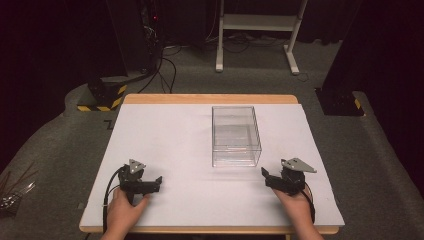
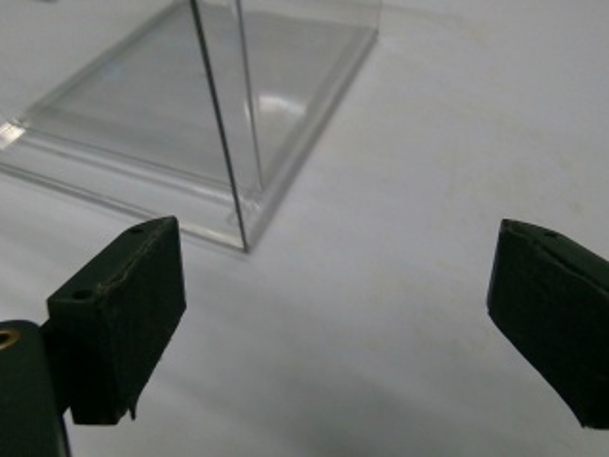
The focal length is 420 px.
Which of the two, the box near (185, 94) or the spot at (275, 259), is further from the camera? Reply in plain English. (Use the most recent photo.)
In terms of distance to the camera, between the box near (185, 94) and the spot at (275, 259) the larger belongs to the box near (185, 94).
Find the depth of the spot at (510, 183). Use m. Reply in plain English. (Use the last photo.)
The camera sees the spot at (510, 183) at a depth of 0.19 metres.
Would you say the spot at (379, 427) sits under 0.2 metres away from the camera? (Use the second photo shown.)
Yes
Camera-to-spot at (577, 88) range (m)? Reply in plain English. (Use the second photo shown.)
From the lens, the spot at (577, 88) is about 0.23 metres away.
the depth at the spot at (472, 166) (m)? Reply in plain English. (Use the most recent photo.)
The distance between the camera and the spot at (472, 166) comes out to 0.20 metres.
